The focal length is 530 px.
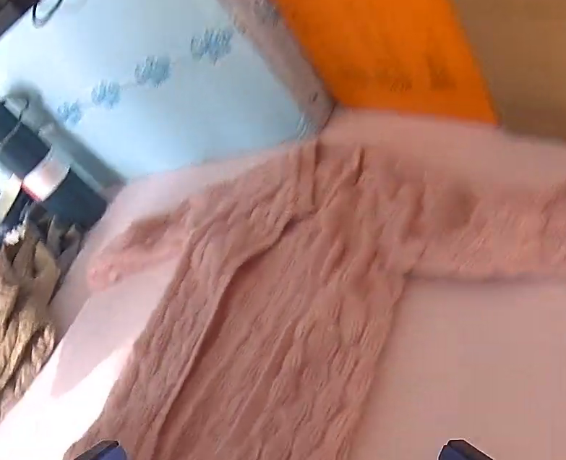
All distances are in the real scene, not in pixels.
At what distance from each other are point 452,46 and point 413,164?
0.107m

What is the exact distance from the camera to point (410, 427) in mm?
305

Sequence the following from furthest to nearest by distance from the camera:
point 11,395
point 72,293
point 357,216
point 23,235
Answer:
point 23,235
point 72,293
point 11,395
point 357,216

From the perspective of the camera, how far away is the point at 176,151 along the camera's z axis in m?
0.675

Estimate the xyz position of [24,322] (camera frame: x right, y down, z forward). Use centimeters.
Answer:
(-31.2, 10.2, 59.3)

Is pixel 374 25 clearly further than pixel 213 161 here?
No

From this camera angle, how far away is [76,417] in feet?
1.614

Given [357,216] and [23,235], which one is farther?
[23,235]

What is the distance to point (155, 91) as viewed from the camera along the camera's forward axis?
589mm

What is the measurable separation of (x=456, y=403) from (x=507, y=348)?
0.046m

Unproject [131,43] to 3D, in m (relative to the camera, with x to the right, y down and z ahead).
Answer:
(-0.157, -0.202, 0.535)

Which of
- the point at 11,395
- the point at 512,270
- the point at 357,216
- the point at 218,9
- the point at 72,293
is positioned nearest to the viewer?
the point at 512,270

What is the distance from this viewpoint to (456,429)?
0.946 feet

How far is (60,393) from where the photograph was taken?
0.533 meters

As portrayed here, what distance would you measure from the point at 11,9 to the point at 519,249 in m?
0.685

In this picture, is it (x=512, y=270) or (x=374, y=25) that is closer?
(x=512, y=270)

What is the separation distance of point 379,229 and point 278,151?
22.0 centimetres

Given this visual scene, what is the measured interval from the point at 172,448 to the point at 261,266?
166 millimetres

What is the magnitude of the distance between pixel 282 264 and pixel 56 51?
15.16 inches

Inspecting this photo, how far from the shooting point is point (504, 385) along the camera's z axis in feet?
0.948

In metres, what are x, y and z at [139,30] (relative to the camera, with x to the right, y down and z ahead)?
(-0.145, -0.209, 0.518)

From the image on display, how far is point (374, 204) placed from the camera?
413 millimetres

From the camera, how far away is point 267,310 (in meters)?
0.424
